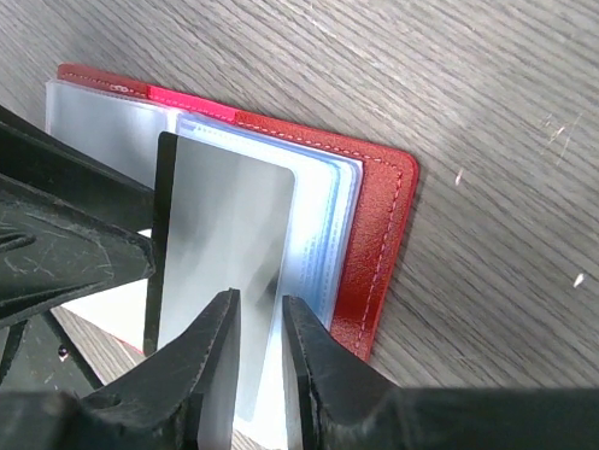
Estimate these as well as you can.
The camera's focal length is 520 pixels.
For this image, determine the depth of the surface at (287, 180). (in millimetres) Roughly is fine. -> 147 mm.
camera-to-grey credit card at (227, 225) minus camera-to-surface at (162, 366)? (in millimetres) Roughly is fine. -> 73 mm.
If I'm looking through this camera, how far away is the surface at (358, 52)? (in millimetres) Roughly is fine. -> 139 mm.
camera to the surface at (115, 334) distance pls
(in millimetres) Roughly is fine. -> 211 mm.
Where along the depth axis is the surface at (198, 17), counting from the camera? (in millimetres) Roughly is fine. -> 169 mm.
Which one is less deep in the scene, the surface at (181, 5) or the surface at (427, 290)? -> The surface at (427, 290).
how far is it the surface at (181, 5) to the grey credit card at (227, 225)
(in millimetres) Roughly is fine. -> 75 mm.
